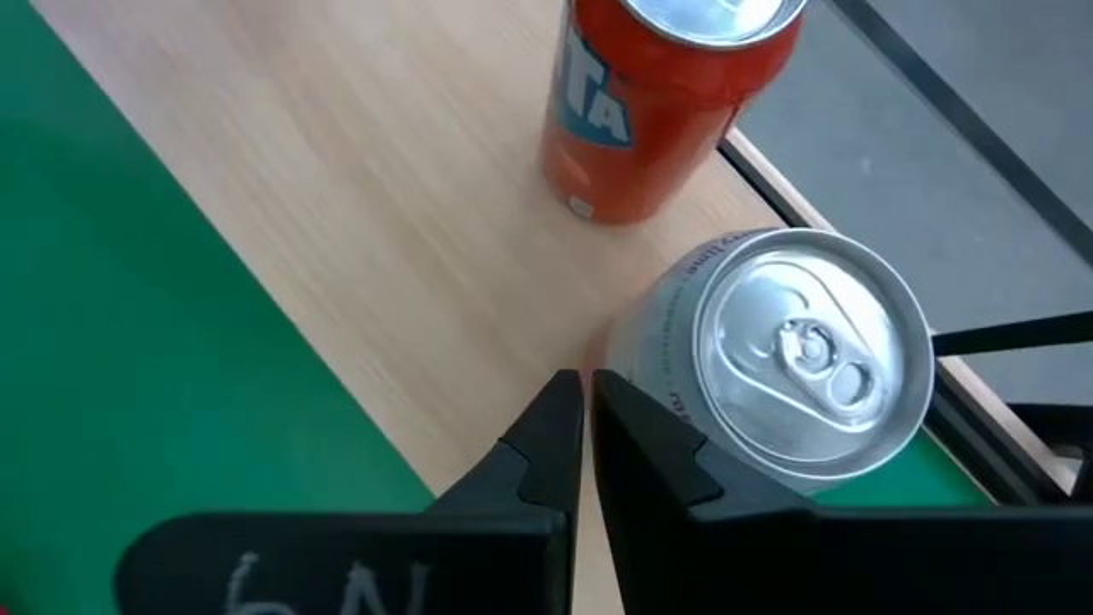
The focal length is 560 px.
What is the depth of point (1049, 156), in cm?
128.7
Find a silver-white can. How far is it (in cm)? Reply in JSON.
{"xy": [772, 339], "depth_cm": 13.5}
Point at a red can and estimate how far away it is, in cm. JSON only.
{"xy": [666, 62], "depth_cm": 13.7}
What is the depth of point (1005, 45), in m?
1.33
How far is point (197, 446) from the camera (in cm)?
25.9
